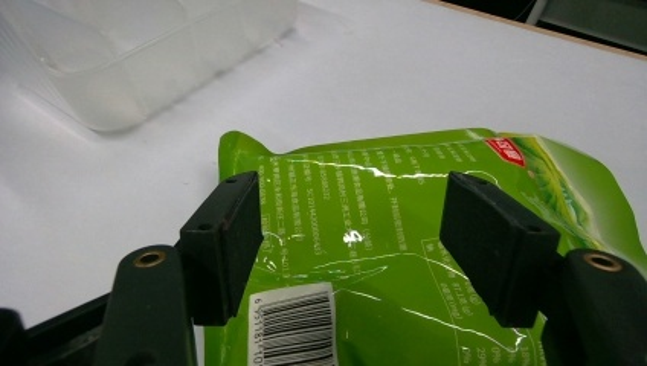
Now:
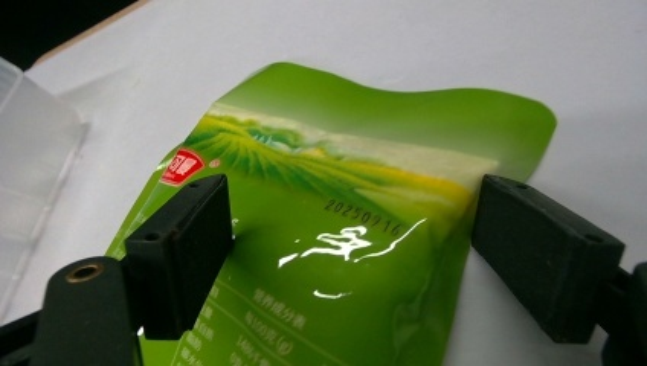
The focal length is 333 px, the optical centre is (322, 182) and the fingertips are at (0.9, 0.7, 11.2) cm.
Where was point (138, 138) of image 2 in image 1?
[341, 67]
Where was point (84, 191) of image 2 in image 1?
[279, 69]
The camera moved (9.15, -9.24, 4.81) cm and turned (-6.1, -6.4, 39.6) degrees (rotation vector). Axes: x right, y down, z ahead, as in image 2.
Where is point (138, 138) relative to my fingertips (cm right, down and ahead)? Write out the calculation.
In image 1: (341, 67)
Lens distortion: small
Without the rotation = (341, 67) rotated by (6.1, 6.4, -39.6) degrees = (284, 31)
Disparity in x = 284 - 138 = 146 px
Pixels from centre = 284 - 322 = -38 px
Depth = (focal length * move right - pixels from centre * move ahead) / disparity = (333 * 9.15 - (-38) * 4.81) / 146 = (3046.95 - (-182.78)) / 146 = 3229.73 / 146 = 22.1 cm
Right of the camera ≈ -12.4 cm
Down from the camera ≈ -3.0 cm
From the fingertips = (right, down, depth) - fingertips = (-12.4, -3.0, 22.1) - (0.9, 0.7, 11.2) = (-13.3, -3.7, 10.9) cm
Between the fingers? no
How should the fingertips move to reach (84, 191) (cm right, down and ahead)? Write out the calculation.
In image 1: (279, 69)
Lens distortion: small
Without the rotation = (279, 69) rotated by (6.1, 6.4, -39.6) degrees = (238, 76)
Disparity in x = 238 - 84 = 154 px
Pixels from centre = 238 - 322 = -84 px
Depth = (focal length * move right - pixels from centre * move ahead) / disparity = (333 * 9.15 - (-84) * 4.81) / 154 = (3046.95 - (-404.04)) / 154 = 3450.99 / 154 = 22.4 cm
Right of the camera ≈ -16.2 cm
Down from the camera ≈ 0.6 cm
From the fingertips = (right, down, depth) - fingertips = (-16.2, 0.6, 22.4) - (0.9, 0.7, 11.2) = (-17.1, -0.1, 11.2) cm
Between the fingers? no
